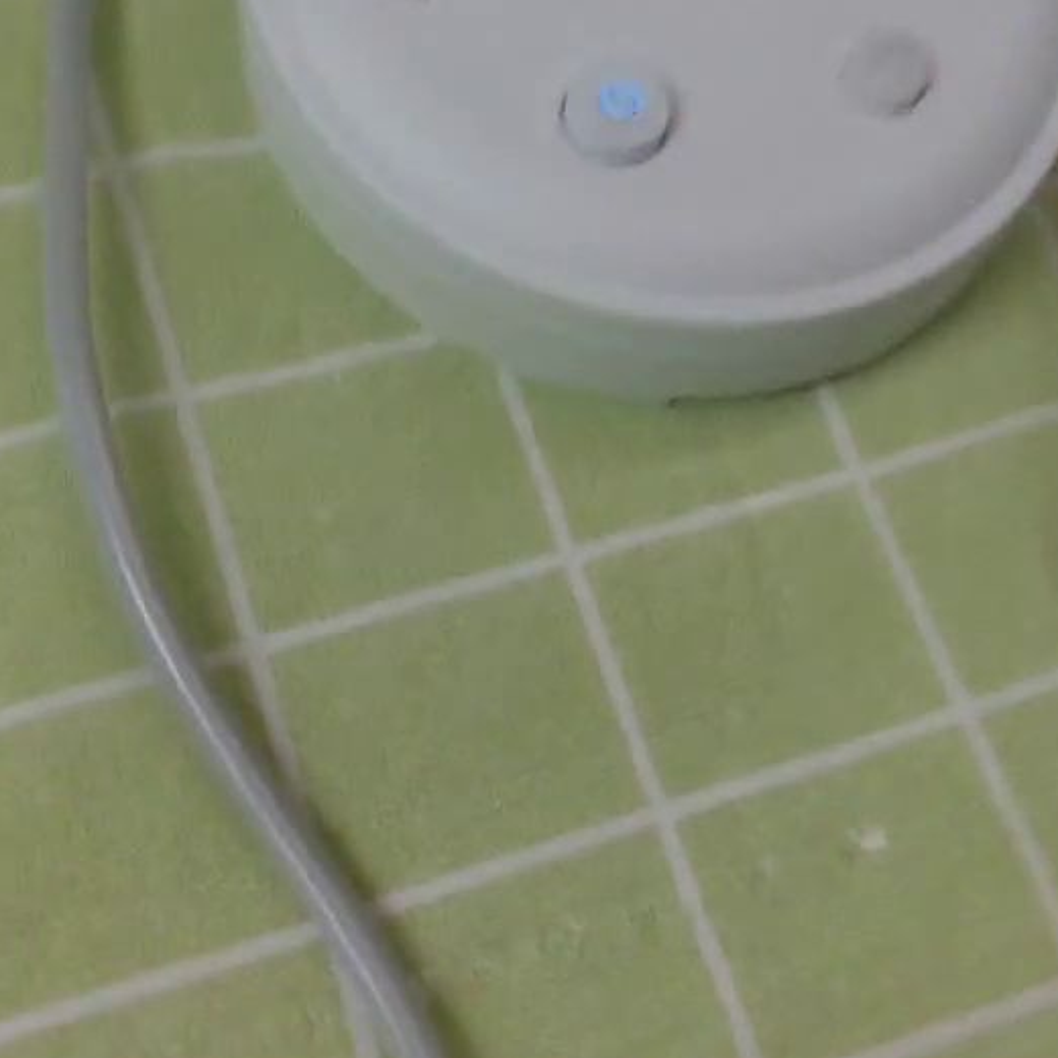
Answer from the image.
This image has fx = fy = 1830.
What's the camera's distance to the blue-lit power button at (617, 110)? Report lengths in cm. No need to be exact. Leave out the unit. 26
